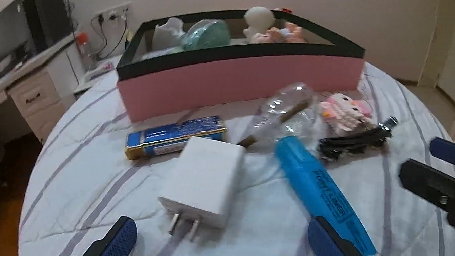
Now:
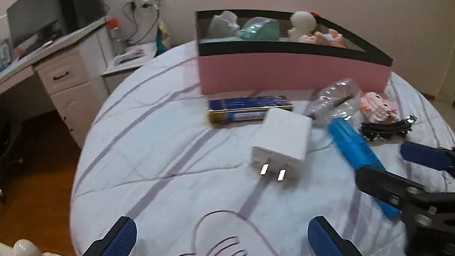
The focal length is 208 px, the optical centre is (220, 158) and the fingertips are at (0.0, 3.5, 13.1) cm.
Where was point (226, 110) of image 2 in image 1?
[143, 144]
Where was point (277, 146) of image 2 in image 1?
[187, 195]
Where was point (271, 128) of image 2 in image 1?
[184, 168]
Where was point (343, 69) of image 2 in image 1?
[302, 69]
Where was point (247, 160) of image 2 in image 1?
[162, 207]
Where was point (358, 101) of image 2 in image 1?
[318, 109]
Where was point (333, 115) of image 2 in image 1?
[279, 134]
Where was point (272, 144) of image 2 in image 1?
[180, 192]
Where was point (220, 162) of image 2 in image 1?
[133, 211]
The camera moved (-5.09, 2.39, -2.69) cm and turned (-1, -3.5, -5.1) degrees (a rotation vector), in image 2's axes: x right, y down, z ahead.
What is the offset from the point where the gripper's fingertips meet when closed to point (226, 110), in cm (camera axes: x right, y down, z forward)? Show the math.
Match in image 1: (143, 144)
Lens distortion: small
With the camera's turn undone = (143, 144) rotated by (1, 3.5, 5.1) degrees = (159, 135)
Parallax in x = 159 − 226 = -67 px
Pixels from centre = 159 − 220 = -61 px
Depth = (focal length × move right − pixels from centre × move ahead) ÷ parallax = (208 × (-5.09) − (-61) × (-2.69)) ÷ (-67) = (-1058.72 − 164.09) ÷ (-67) = -1222.81 ÷ (-67) = 18.3 cm
Right of the camera = (x − centre x) × depth ÷ focal length = (226 − 220) × 18.3 ÷ 208 = 0.5 cm
Down from the camera = (y − centre y) × depth ÷ focal length = (110 − 158) × 18.3 ÷ 208 = -4.2 cm
Offset = (right, down, depth) − fingertips = (0.5, -4.2, 18.3) − (0.0, 3.5, 13.1) = (0.5, -7.7, 5.2) cm
Would closing now pinch that exact spot? no
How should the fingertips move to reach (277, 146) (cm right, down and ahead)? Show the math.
Match in image 1: (187, 195)
Lens distortion: small
With the camera's turn undone = (187, 195) rotated by (1, 3.5, 5.1) degrees = (197, 189)
Parallax in x = 197 − 277 = -80 px
Pixels from centre = 197 − 220 = -23 px
Depth = (focal length × move right − pixels from centre × move ahead) ÷ parallax = (208 × (-5.09) − (-23) × (-2.69)) ÷ (-80) = (-1058.72 − 61.87) ÷ (-80) = -1120.59 ÷ (-80) = 14.0 cm
Right of the camera ≈ 4.0 cm
Down from the camera ≈ -0.8 cm
Offset = (right, down, depth) − fingertips = (4.0, -0.8, 14.0) − (0.0, 3.5, 13.1) = (4.0, -4.3, 0.9) cm
Would closing now pinch that exact spot? no
